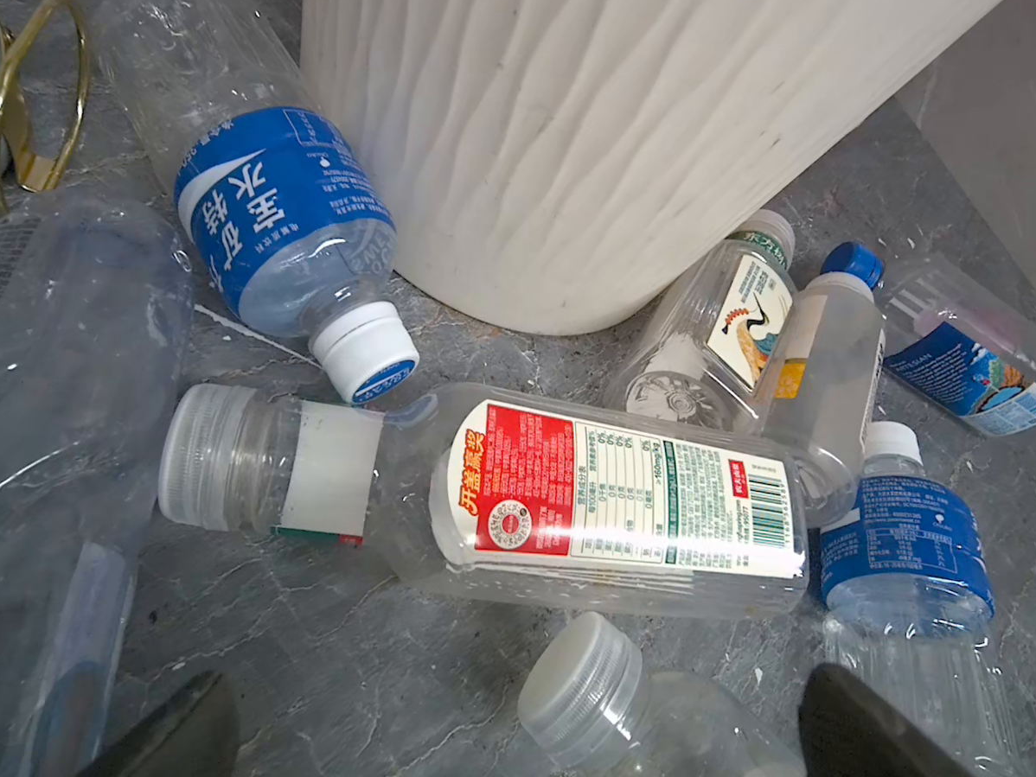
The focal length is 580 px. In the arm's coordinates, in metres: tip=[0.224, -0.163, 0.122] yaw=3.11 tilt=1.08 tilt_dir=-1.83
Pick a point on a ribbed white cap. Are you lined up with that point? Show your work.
Ribbed white cap: pixel (590, 685)
Spot straight below the gripper: (375, 742)
Gap right in the image ≈ 0.052 m
Gap up in the image ≈ 0.012 m
Image right, in the arm's axes = (cos(yaw), sin(yaw)) = (cos(3.11), sin(3.11)) = (-1.000, 0.032)
Image up, in the arm's axes = (-sin(yaw), cos(yaw)) = (-0.032, -1.000)
Move = gap right * image right + gap up * image up = 0.052 * (-1.000, 0.032) + 0.012 * (-0.032, -1.000) = (-0.052, -0.010) m
New position = tip + move = (0.224, -0.163) + (-0.052, -0.010) = (0.172, -0.173) m
Distance to move = sqrt((-0.052)^2 + (-0.010)^2) = 0.053 m
Lined up (within 0.02 m)? 0.053 >= 0.02, so no
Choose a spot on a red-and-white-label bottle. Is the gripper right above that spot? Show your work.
Red-and-white-label bottle: pixel (590, 495)
Spot straight below the gripper: (375, 742)
Gap right in the image ≈ 0.045 m
Gap up in the image ≈ 0.058 m
Image right, in the arm's axes = (cos(yaw), sin(yaw)) = (cos(3.11), sin(3.11)) = (-1.000, 0.032)
Image up, in the arm's axes = (-sin(yaw), cos(yaw)) = (-0.032, -1.000)
Move = gap right * image right + gap up * image up = 0.045 * (-1.000, 0.032) + 0.058 * (-0.032, -1.000) = (-0.047, -0.057) m
New position = tip + move = (0.224, -0.163) + (-0.047, -0.057) = (0.177, -0.220) m
Distance to move = sqrt((-0.047)^2 + (-0.057)^2) = 0.074 m
Lined up (within 0.02 m)? 0.074 >= 0.02, so no
